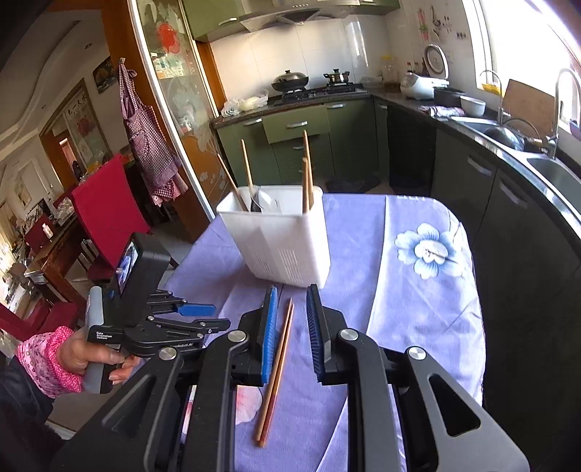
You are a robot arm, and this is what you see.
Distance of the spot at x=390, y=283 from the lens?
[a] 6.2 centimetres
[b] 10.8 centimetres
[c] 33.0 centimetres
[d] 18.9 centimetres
c
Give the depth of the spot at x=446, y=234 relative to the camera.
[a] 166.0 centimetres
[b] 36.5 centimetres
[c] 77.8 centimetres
b
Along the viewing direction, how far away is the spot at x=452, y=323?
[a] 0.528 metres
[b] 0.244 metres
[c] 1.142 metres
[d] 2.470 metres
b
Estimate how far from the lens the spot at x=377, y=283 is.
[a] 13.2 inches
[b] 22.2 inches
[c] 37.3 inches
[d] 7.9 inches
a
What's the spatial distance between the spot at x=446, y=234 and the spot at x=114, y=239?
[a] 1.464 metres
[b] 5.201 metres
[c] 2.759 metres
a
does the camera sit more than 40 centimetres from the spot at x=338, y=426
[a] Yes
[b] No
b
